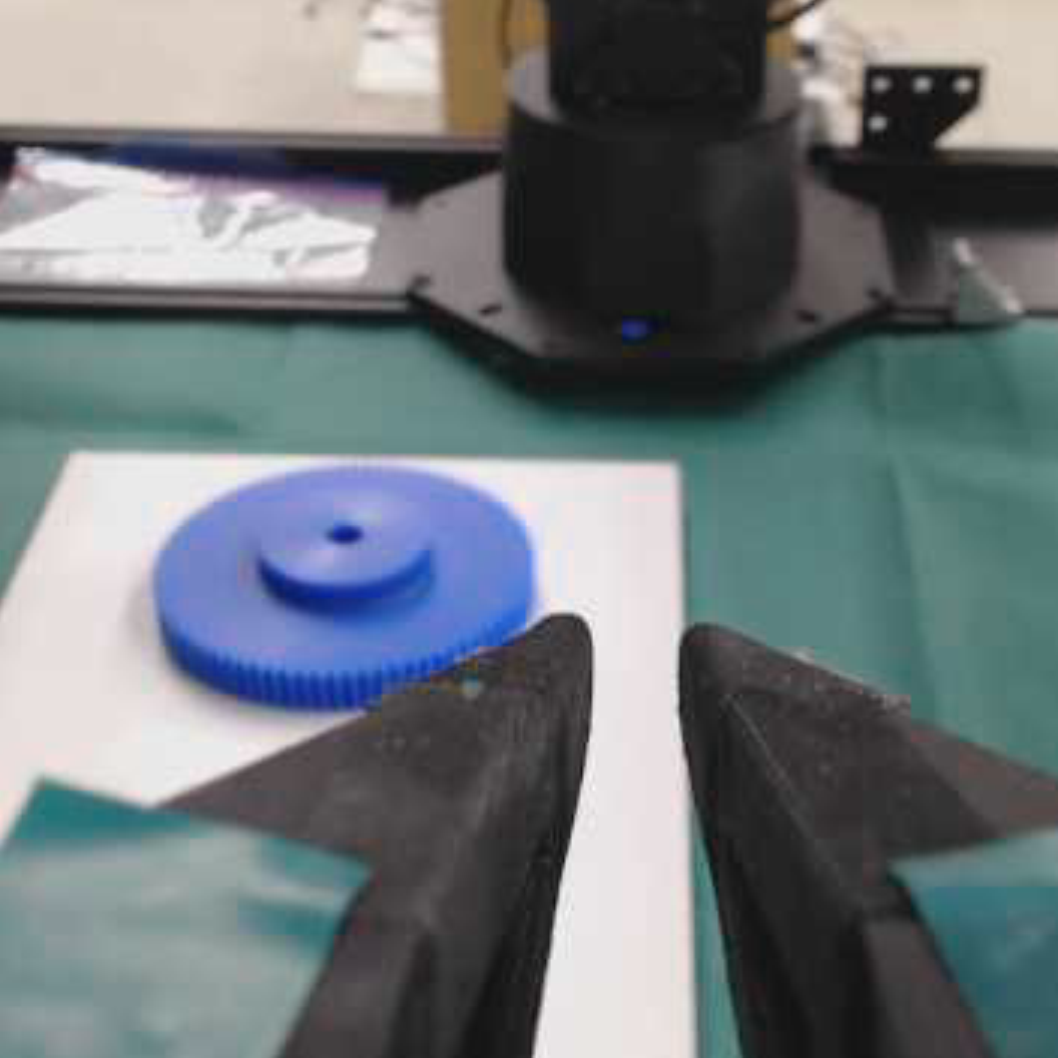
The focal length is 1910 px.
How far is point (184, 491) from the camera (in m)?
0.646
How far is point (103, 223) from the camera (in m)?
0.819
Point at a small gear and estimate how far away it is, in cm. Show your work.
Location: (326, 584)
Opposite edges: (154, 587), (533, 587)
Apparent span = 533 - 154 = 379 px
Physical span: about 11.2 cm
Depth = focal length * physical span / apparent span = 1910 * 11.2 / 379 = 56.4 cm
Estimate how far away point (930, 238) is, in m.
0.819
